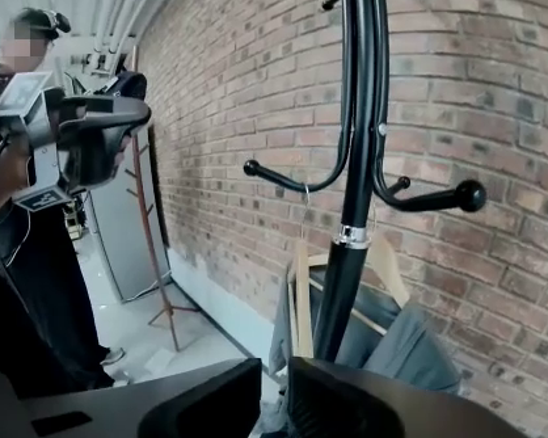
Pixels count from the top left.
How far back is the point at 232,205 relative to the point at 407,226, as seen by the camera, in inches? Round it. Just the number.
18
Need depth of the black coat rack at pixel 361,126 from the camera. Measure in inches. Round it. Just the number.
8
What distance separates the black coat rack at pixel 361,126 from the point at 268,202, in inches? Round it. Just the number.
22
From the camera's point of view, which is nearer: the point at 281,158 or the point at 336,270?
point at 336,270
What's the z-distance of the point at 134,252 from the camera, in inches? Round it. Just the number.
57
